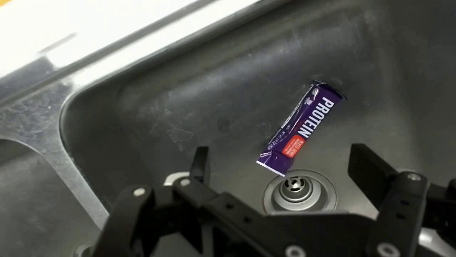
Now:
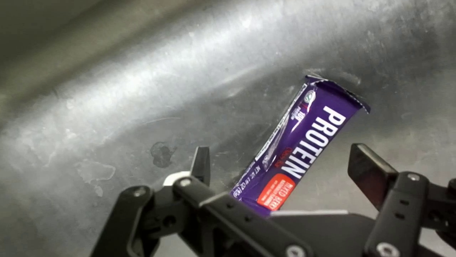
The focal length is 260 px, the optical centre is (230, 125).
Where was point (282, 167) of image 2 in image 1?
[298, 131]
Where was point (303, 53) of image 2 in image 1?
[311, 67]
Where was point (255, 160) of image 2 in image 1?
[281, 127]
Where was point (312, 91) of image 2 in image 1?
[316, 88]
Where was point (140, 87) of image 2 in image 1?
[215, 84]
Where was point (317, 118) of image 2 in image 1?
[318, 103]
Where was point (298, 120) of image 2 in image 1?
[308, 104]
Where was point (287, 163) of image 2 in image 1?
[301, 128]
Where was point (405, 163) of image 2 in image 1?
[366, 129]
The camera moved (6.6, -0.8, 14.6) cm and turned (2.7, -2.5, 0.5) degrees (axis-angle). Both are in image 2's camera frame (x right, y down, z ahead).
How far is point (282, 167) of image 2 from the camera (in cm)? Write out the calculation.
In image 1: (298, 131)
Lens distortion: small
With the camera's turn undone = (298, 131) rotated by (-2.7, 2.5, -0.5) degrees = (311, 143)
Shift in x = 311 - 282 = 29 px
Pixels from centre = 311 - 230 = 81 px
Depth = (focal length * move right - pixels from centre * move ahead) / shift = (260 * 6.6 - 81 * 14.6) / 29 = (1716 - 1182.6) / 29 = 533.4 / 29 = 18.4 cm
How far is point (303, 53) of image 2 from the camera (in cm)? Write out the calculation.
In image 1: (311, 67)
Lens distortion: small
With the camera's turn undone = (311, 67) rotated by (-2.7, 2.5, -0.5) degrees = (322, 78)
Shift in y = 78 - 53 = 25 px
Pixels from centre = 78 - 125 = -47 px
Depth = (focal length * move down - pixels from centre * move ahead) / shift = (260 * (-0.8) - (-47) * 14.6) / 25 = (-208 - (-686.2)) / 25 = 478.2 / 25 = 19.1 cm
